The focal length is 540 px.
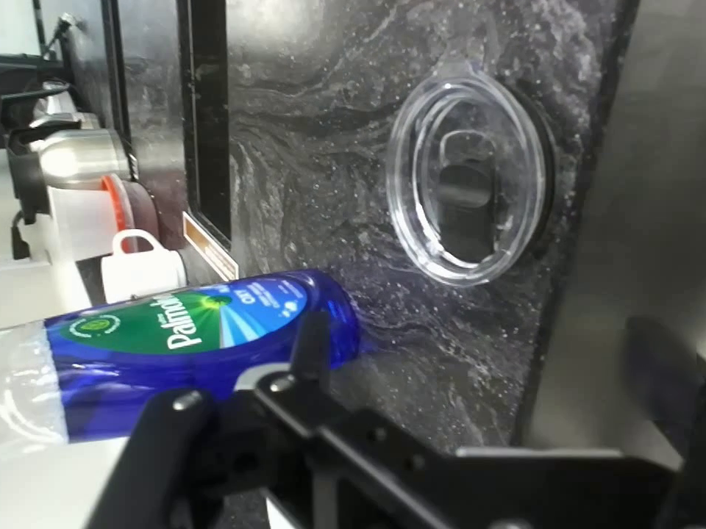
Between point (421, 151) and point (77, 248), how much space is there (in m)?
0.680

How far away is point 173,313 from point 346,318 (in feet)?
0.337

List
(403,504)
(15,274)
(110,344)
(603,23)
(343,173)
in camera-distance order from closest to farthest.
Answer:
1. (403,504)
2. (603,23)
3. (110,344)
4. (343,173)
5. (15,274)

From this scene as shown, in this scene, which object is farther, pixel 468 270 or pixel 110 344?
pixel 110 344

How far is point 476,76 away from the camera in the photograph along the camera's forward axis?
222 mm

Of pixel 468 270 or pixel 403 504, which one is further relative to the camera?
pixel 468 270

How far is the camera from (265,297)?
340 mm

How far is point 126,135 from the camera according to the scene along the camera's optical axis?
2.955ft

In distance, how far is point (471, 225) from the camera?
23.9 cm

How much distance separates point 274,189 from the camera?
0.425 m

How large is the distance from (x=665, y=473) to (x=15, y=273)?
987 millimetres

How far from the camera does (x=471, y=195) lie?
235 millimetres

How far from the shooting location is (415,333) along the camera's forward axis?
0.957 feet

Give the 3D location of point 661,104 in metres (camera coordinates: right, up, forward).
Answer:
(0.108, 0.056, 0.186)

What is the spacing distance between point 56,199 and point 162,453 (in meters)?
0.792

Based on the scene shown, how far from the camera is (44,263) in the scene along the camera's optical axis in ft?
3.018

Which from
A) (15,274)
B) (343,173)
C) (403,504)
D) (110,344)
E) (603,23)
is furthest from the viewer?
(15,274)

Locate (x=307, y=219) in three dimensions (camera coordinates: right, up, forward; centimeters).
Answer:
(-3.2, 3.2, 38.2)

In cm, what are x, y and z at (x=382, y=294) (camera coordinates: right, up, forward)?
(1.7, -1.8, 31.4)

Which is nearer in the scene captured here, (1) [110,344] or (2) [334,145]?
(1) [110,344]

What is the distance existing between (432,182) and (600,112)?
0.089 metres

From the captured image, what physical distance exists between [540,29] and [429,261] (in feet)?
0.384

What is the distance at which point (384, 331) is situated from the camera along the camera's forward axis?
1.043 ft
